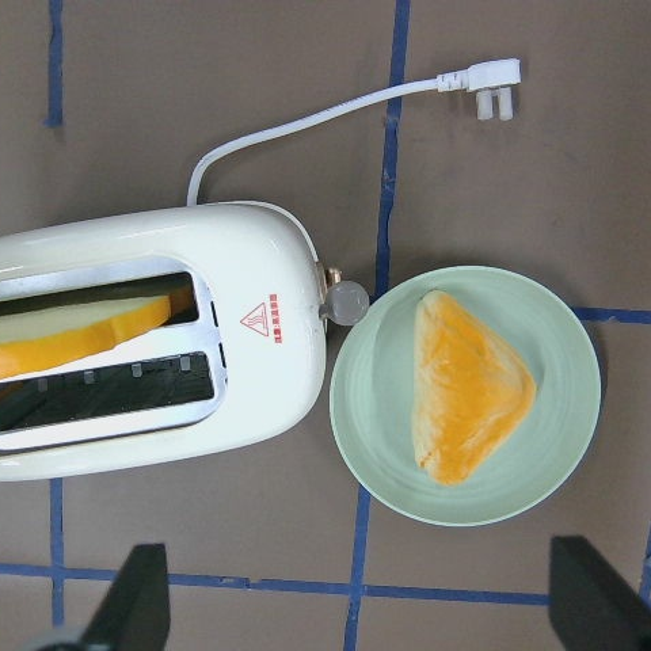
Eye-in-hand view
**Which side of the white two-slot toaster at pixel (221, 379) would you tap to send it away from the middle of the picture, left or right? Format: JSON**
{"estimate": "right"}

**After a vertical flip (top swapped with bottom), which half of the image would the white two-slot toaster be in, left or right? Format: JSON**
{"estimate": "left"}

